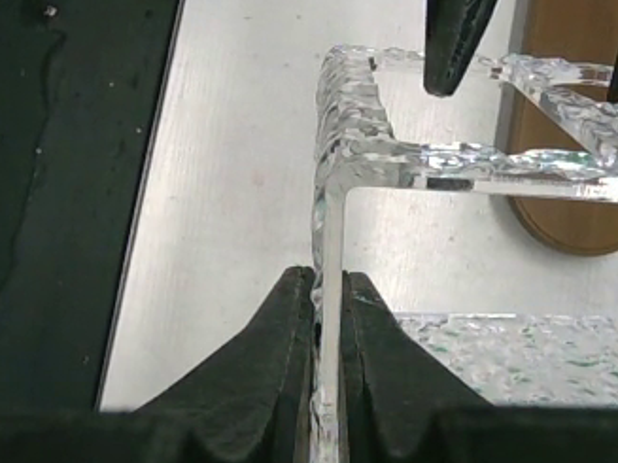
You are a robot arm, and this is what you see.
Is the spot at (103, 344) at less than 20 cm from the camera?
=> No
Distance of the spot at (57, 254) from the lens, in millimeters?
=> 457
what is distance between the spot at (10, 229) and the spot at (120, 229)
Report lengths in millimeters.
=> 65
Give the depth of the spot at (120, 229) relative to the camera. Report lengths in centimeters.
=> 46.2
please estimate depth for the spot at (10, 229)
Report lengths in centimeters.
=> 45.8
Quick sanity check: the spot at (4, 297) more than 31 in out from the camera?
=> No
